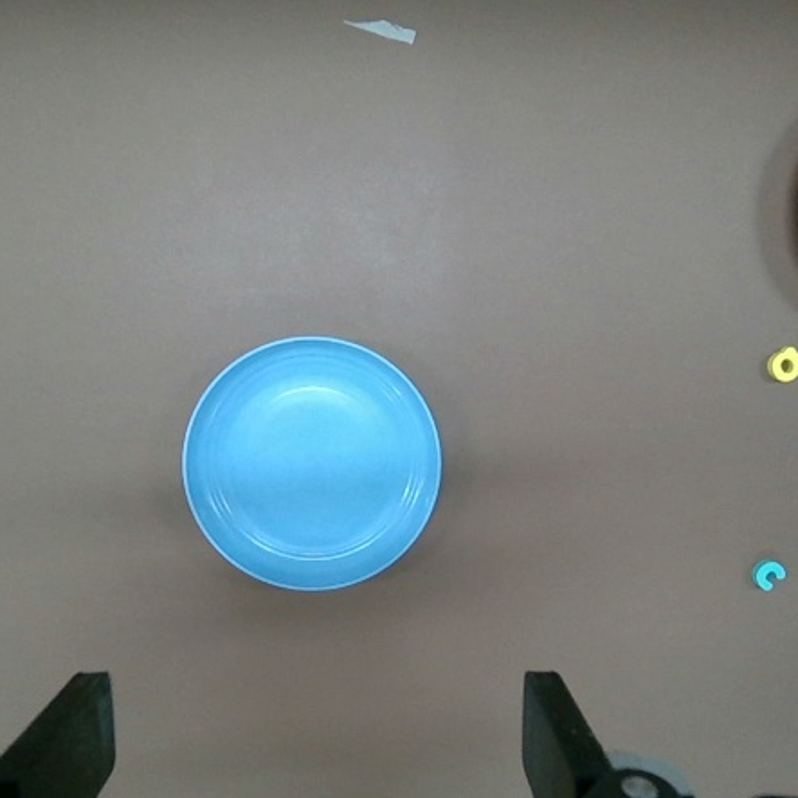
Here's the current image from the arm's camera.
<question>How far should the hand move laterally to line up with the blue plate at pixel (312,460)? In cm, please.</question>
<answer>3.1 cm left</answer>
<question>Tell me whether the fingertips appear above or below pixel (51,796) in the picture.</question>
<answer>above</answer>
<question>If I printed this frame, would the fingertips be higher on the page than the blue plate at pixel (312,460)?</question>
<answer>no</answer>
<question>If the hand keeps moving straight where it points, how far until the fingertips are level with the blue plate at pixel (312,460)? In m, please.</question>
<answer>about 0.391 m</answer>
